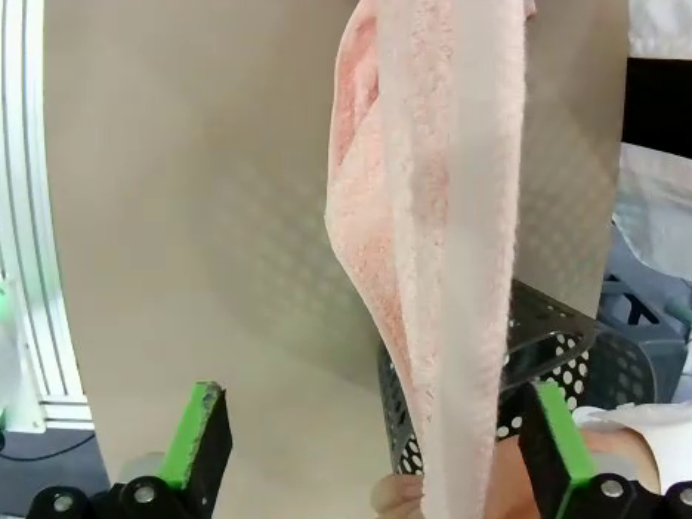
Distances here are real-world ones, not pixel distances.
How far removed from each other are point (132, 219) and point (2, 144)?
263 millimetres

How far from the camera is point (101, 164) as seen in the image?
46.4 centimetres

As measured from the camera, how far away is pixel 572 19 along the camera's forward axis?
0.481 m

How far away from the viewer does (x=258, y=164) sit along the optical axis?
487mm

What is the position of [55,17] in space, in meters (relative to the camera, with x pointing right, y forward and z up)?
(-0.273, 0.413, 0.226)

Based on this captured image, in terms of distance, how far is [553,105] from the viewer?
19.99 inches

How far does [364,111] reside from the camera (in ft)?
1.404

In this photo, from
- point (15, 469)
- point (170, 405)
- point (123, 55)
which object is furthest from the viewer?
point (15, 469)

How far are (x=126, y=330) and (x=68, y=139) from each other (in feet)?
0.660

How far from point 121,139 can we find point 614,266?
1598 mm

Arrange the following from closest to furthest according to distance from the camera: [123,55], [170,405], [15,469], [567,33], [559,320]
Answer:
[559,320] → [123,55] → [567,33] → [170,405] → [15,469]

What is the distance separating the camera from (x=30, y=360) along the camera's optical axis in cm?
65.6

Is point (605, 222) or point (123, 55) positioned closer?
point (123, 55)

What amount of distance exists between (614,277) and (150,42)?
1.625 meters

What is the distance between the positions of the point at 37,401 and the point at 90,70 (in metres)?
0.496

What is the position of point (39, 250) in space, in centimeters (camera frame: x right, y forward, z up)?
(-39.7, 61.3, 1.1)

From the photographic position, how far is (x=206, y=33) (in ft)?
1.449

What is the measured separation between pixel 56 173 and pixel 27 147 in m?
0.171

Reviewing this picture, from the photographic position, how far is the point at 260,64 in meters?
0.458

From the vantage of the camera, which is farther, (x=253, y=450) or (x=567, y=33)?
(x=253, y=450)

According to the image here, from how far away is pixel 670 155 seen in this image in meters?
0.452

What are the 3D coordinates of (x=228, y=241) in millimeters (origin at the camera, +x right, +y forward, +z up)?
(-113, 506, 17)

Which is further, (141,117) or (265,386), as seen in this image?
(265,386)
